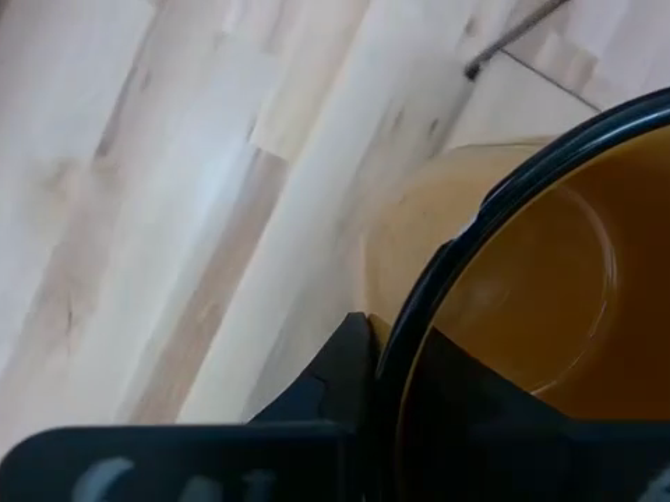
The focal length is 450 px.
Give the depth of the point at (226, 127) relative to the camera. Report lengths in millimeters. 330 millimeters
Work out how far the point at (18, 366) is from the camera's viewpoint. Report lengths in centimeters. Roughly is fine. 34 centimeters
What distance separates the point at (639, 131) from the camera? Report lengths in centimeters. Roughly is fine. 7 centimeters
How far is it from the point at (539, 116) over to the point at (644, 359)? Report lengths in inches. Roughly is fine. 8 inches
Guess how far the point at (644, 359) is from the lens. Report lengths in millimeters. 144 millimeters
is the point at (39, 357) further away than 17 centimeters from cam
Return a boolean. true
